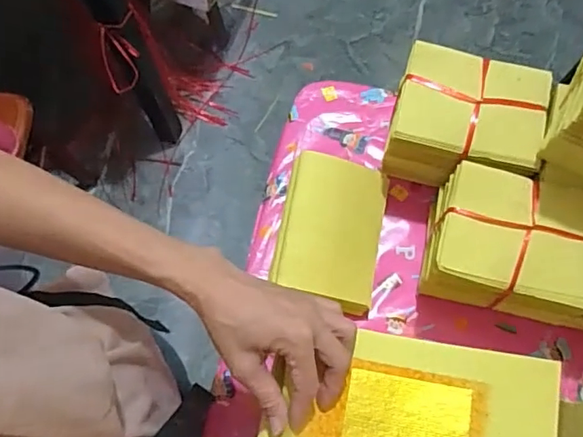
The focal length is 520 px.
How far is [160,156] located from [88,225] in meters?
1.17

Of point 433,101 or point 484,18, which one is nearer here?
point 433,101

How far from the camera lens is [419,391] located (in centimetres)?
43.0

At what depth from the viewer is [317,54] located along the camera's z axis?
159.8 cm

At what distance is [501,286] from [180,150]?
116.5 cm

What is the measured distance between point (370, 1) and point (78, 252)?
1.48 m

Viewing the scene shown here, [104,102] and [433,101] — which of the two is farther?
[104,102]

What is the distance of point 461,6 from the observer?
1602 mm

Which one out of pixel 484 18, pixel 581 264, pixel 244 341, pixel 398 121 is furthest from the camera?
pixel 484 18

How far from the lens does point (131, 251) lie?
0.39m

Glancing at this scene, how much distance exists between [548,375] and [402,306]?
0.22 metres

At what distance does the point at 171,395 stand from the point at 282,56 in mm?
1304

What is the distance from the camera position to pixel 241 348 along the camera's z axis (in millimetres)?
384

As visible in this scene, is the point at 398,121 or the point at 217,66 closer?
the point at 398,121

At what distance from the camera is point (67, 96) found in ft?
4.90

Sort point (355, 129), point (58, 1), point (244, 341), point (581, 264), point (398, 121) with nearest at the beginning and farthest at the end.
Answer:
point (244, 341)
point (581, 264)
point (398, 121)
point (355, 129)
point (58, 1)

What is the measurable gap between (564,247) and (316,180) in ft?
0.89

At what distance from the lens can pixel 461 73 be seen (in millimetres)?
566

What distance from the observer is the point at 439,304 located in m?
0.61

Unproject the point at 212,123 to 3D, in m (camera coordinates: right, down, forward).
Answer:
(-0.227, -0.275, 1.534)

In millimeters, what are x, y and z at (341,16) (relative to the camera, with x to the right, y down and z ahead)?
(158, -633, 1630)

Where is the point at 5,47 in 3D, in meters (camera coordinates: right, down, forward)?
(-0.763, -0.456, 1.449)

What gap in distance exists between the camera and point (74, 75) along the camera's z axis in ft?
4.86
